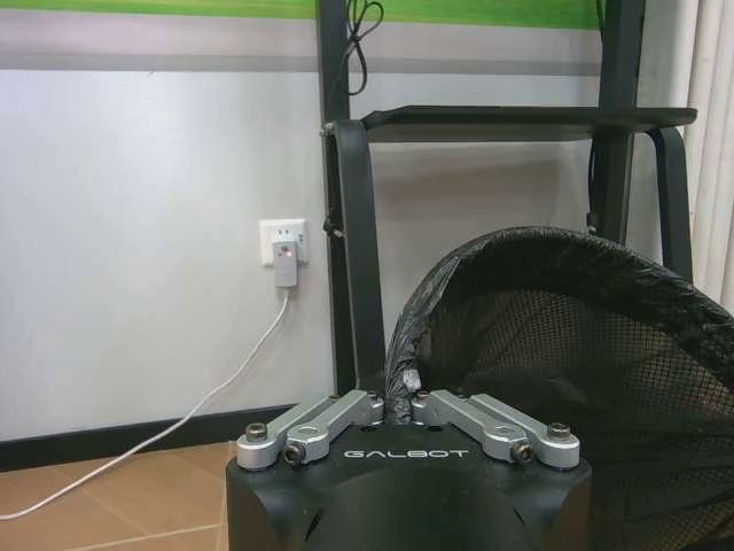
From the look of it, the spot at pixel [284, 60] is 78.3 cm from the camera.
Between the spot at pixel [237, 402] and the spot at pixel [96, 207], the nearer to the camera turns out to be the spot at pixel [96, 207].
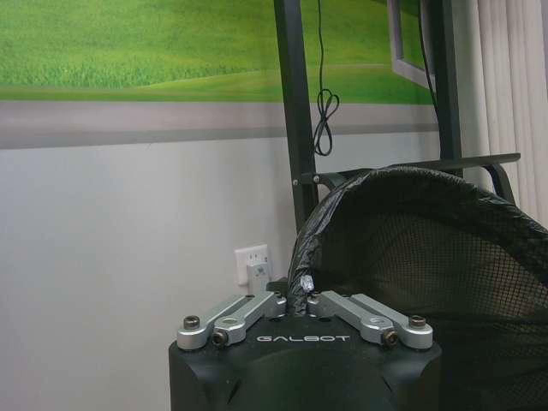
From the look of it, the spot at pixel [43, 54] is 61.1 cm from the camera.
Between the spot at pixel [535, 168] and the spot at pixel [217, 67], the nearer to the camera turns out to be the spot at pixel [217, 67].
